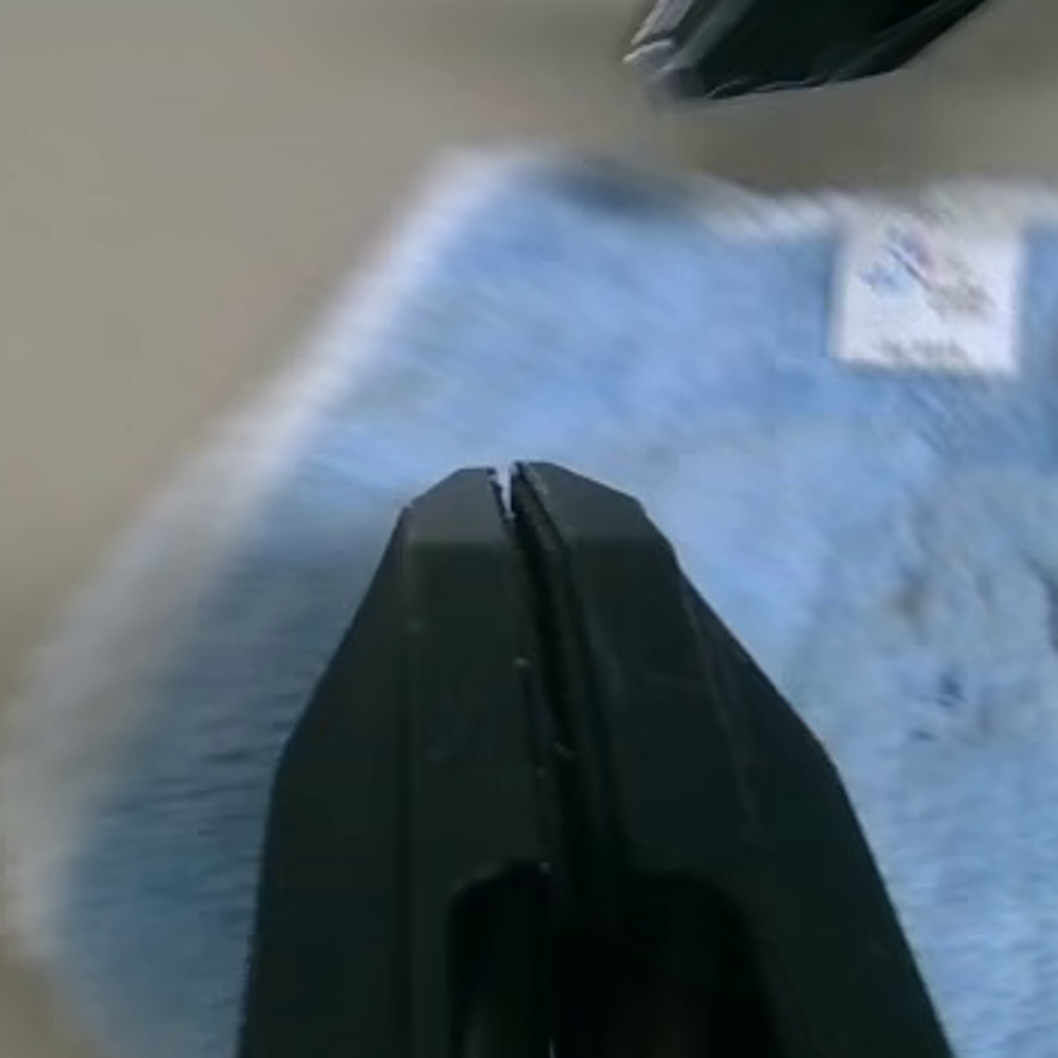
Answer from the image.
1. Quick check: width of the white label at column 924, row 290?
About 2.4 cm.
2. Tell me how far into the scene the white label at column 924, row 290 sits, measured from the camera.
About 15.8 cm.
